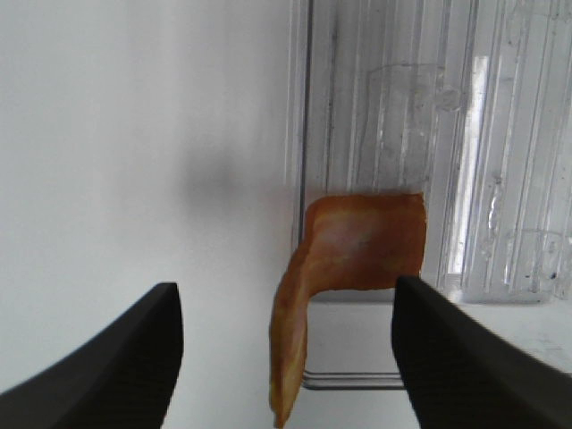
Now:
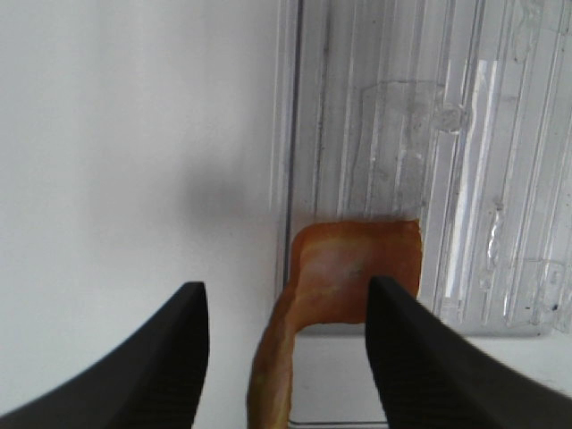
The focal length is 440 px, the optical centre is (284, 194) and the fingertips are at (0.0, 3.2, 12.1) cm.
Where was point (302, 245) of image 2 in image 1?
[315, 216]
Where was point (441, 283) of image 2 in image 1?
[444, 253]
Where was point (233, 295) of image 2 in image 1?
[251, 263]
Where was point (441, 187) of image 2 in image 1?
[444, 162]
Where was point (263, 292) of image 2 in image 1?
[279, 258]
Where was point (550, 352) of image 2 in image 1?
[550, 318]
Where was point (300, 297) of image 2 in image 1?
[313, 265]
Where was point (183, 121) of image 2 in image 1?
[206, 104]
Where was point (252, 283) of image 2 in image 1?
[268, 252]
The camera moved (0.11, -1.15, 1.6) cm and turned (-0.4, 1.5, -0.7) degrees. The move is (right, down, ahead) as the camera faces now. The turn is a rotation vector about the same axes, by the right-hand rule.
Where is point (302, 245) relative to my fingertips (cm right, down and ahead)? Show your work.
Same point in image 1: (315, 216)
Lens distortion: small
With the camera's turn undone = (315, 216) rotated by (0.4, -1.5, 0.7) degrees = (303, 213)
Disparity in y = 213 - 245 = -32 px
Pixels from centre = 213 - 194 = 19 px
Depth = (focal length * move down - pixels from centre * move ahead) / disparity = (440 * (-1.15) - 19 * 1.6) / (-32) = (-506 - 30.4) / (-32) = -536.4 / (-32) = 16.8 cm
Right of the camera = (x - centre x) * depth / focal length = (302 - 284) * 16.8 / 440 = 0.7 cm
Down from the camera = (y - centre y) * depth / focal length = (245 - 194) * 16.8 / 440 = 1.9 cm
From the fingertips = (right, down, depth) - fingertips = (0.7, 1.9, 16.8) - (0.0, 3.2, 12.1) = (0.7, -1.3, 4.7) cm
Would the fingertips close on that exact spot? no
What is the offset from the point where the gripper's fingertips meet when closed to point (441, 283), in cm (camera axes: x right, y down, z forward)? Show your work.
Same point in image 1: (444, 253)
Lens distortion: small
With the camera's turn undone = (444, 253) rotated by (0.4, -1.5, 0.7) degrees = (430, 251)
Disparity in y = 251 - 283 = -32 px
Pixels from centre = 251 - 194 = 57 px
Depth = (focal length * move down - pixels from centre * move ahead) / disparity = (440 * (-1.15) - 57 * 1.6) / (-32) = (-506 - 91.2) / (-32) = -597.2 / (-32) = 18.7 cm
Right of the camera = (x - centre x) * depth / focal length = (441 - 284) * 18.7 / 440 = 6.7 cm
Down from the camera = (y - centre y) * depth / focal length = (283 - 194) * 18.7 / 440 = 3.8 cm
From the fingertips = (right, down, depth) - fingertips = (6.7, 3.8, 18.7) - (0.0, 3.2, 12.1) = (6.7, 0.6, 6.6) cm
Would the fingertips close on that exact spot? no
